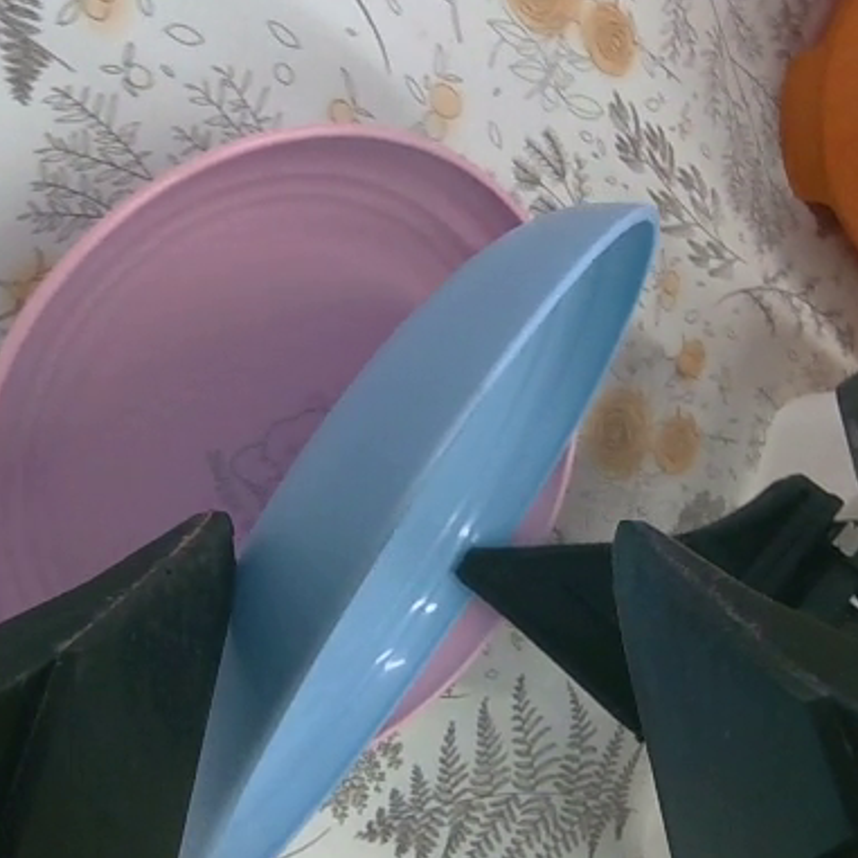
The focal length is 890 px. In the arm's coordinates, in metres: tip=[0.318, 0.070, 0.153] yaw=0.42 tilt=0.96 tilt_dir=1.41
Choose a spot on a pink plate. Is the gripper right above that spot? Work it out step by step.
Pink plate: pixel (181, 354)
Spot straight below the gripper: (151, 450)
Offset right in the picture ≈ 0.008 m
Offset up in the picture ≈ 0.027 m
Picture right, in the arm's axes = (cos(yaw), sin(yaw)) = (cos(0.42), sin(0.42)) = (0.913, 0.408)
Picture up, in the arm's axes = (-sin(yaw), cos(yaw)) = (-0.408, 0.913)
Move = offset right · picture right + offset up · picture up = 0.008 · (0.913, 0.408) + 0.027 · (-0.408, 0.913) = (-0.004, 0.028) m
Target = tip + move = (0.318, 0.070) + (-0.004, 0.028) = (0.314, 0.098) m
Length of the move = √((-0.004)² + 0.028²) = 0.028 m
Lined up (within 0.02 m)? 0.028 ≥ 0.02, so no
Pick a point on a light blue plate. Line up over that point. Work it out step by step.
Light blue plate: pixel (415, 456)
Spot straight below the gripper: (151, 450)
Offset right in the picture ≈ -0.011 m, after correcting for the viewing angle (in raw pixels, the point is right of the landing spot)
Offset up in the picture ≈ 0.016 m
Picture right, in the arm's axes = (cos(yaw), sin(yaw)) = (cos(0.42), sin(0.42)) = (0.913, 0.408)
Picture up, in the arm's axes = (-sin(yaw), cos(yaw)) = (-0.408, 0.913)
Move = offset right · picture right + offset up · picture up = -0.011 · (0.913, 0.408) + 0.016 · (-0.408, 0.913) = (-0.017, 0.010) m
Target = tip + move = (0.318, 0.070) + (-0.017, 0.010) = (0.301, 0.080) m
Length of the move = √((-0.017)² + 0.010²) = 0.01972 m
Lined up before the move (within 0.02 m)? 0.01972 < 0.02, so yes
